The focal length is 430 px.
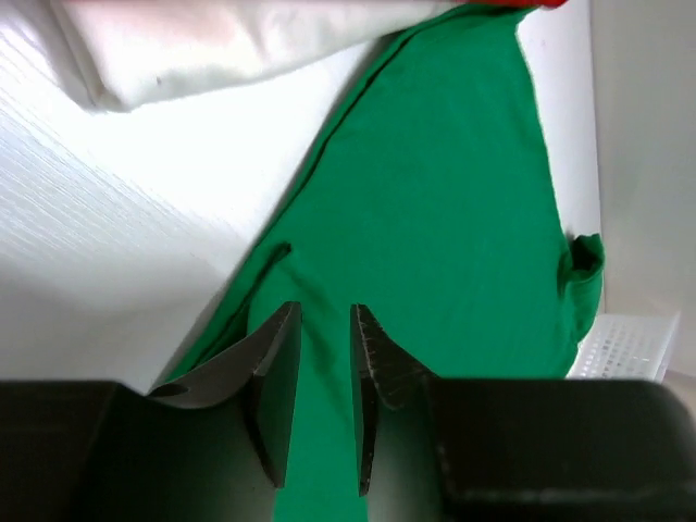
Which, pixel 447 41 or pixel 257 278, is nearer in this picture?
pixel 257 278

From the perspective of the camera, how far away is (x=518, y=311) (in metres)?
0.430

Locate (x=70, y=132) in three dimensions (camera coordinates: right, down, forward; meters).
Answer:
(-0.078, -0.039, 0.122)

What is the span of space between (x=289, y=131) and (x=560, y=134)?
312mm

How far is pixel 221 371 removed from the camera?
0.284 ft

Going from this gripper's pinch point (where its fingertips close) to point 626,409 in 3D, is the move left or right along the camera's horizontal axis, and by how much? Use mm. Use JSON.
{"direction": "right", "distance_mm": 29}

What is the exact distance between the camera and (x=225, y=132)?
157mm

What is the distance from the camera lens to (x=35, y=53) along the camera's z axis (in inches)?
4.42

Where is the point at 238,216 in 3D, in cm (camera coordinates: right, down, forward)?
(-4.0, -1.9, 17.1)

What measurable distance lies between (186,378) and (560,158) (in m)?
0.420

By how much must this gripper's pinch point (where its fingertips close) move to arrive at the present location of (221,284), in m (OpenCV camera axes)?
(-0.043, -0.009, 0.024)

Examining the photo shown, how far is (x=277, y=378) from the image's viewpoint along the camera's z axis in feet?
0.269

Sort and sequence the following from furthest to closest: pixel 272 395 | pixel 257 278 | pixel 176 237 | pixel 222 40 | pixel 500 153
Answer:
pixel 500 153 > pixel 257 278 > pixel 176 237 > pixel 222 40 > pixel 272 395

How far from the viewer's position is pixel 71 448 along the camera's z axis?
0.031 metres

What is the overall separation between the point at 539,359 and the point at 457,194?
1.111 ft

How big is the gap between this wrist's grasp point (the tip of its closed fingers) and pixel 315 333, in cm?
7.5

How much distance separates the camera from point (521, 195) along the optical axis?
0.359m

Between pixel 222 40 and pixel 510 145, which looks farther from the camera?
pixel 510 145

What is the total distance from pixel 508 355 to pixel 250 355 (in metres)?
0.404

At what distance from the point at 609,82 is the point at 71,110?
0.460 meters

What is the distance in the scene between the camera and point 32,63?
11.2 cm

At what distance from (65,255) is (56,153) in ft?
0.100

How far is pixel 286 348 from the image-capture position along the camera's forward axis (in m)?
0.101

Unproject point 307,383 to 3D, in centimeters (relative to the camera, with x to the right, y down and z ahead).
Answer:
(-1.7, 6.2, 22.5)

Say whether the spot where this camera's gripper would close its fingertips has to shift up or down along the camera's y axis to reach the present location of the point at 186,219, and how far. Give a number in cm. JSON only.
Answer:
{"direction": "up", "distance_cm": 3.4}

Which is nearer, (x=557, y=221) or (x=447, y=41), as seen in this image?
(x=447, y=41)

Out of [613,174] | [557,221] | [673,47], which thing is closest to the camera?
[673,47]
